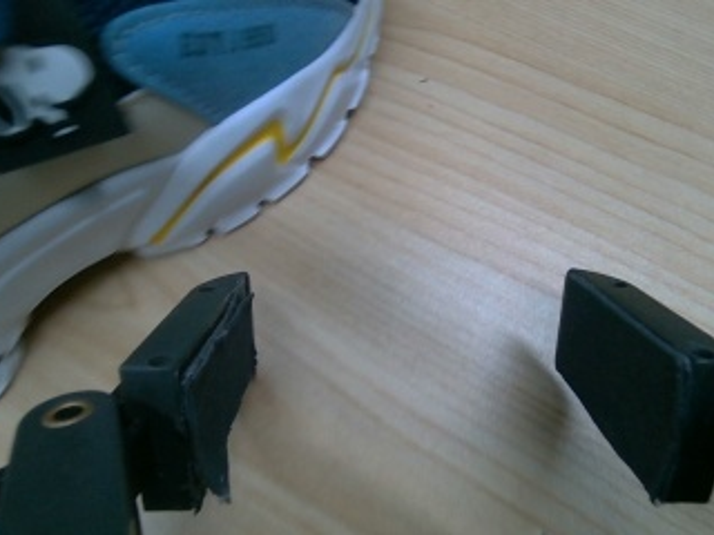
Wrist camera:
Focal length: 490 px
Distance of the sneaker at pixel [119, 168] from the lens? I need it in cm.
Its depth is about 9.6 centimetres.

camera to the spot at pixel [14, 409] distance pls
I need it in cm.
Around 10.6 centimetres.

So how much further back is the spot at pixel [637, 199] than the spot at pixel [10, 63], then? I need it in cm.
Something like 6.3 centimetres.

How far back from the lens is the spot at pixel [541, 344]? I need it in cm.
About 11.4 centimetres.

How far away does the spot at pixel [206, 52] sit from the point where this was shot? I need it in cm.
It's 9.7 centimetres away.

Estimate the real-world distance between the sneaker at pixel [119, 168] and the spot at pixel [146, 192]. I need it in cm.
Approximately 1.0 centimetres.

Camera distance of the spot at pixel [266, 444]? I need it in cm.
The camera is 10.4 centimetres from the spot at pixel [266, 444].

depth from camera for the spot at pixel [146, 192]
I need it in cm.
Depth: 10.5 centimetres.

